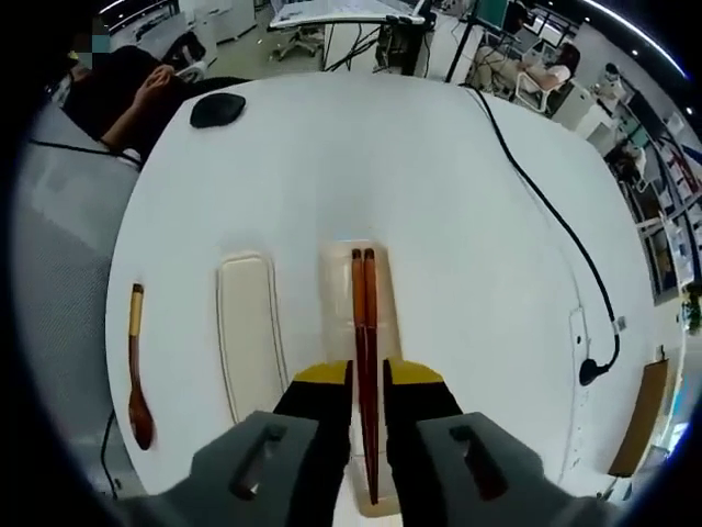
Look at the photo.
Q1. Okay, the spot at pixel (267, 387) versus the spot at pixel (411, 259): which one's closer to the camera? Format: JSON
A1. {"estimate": "spot at pixel (267, 387)"}

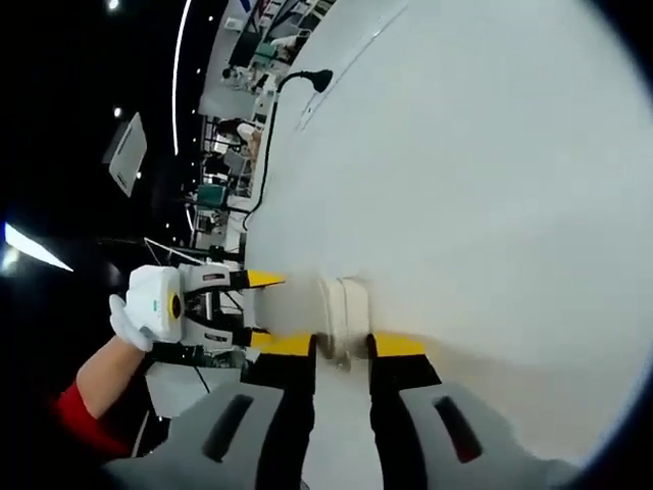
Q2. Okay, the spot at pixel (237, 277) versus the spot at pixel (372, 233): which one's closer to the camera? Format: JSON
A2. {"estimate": "spot at pixel (372, 233)"}

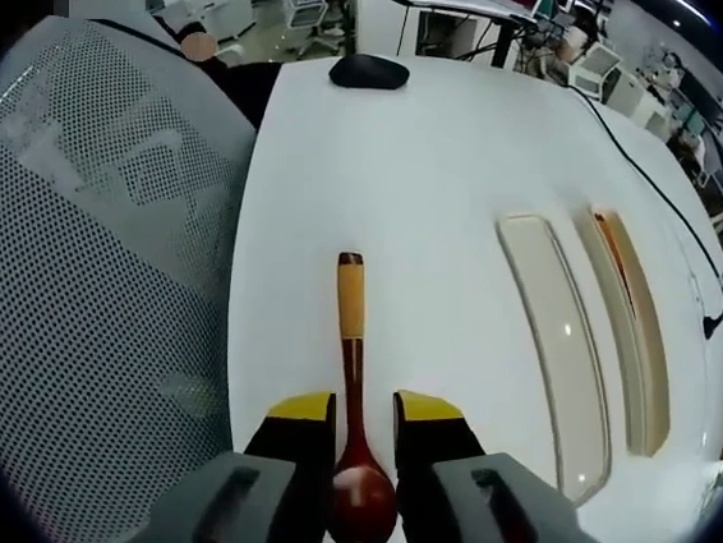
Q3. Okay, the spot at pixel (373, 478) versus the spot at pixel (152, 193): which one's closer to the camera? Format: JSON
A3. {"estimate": "spot at pixel (373, 478)"}

